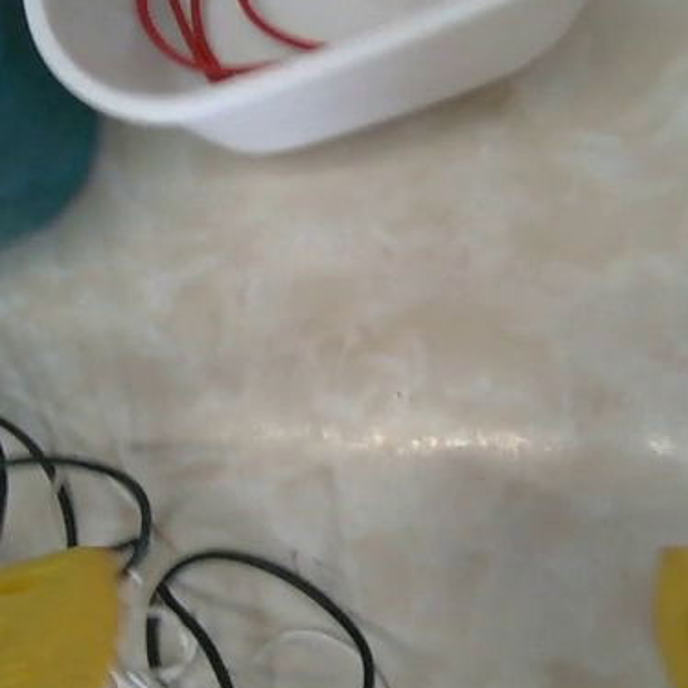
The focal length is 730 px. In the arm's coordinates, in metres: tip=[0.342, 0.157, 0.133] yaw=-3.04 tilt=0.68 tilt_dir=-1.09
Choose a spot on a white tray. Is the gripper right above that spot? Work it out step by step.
White tray: pixel (409, 46)
Spot straight below the gripper: (503, 502)
Error right in the picture ≈ -0.010 m
Error up in the picture ≈ 0.108 m
Picture right, in the arm's axes = (cos(yaw), sin(yaw)) = (cos(-3.04), sin(-3.04)) = (-0.995, -0.101)
Picture up, in the arm's axes = (-sin(yaw), cos(yaw)) = (0.101, -0.995)
Move = error right × picture right + error up × picture up = -0.010 × (-0.995, -0.101) + 0.108 × (0.101, -0.995) = (0.021, -0.106) m
Goal = tip + move = (0.342, 0.157) + (0.021, -0.106) = (0.363, 0.051) m
Length of the move = √(0.021² + (-0.106)²) = 0.108 m
Lined up (within 0.02 m)? 0.108 ≥ 0.02, so no
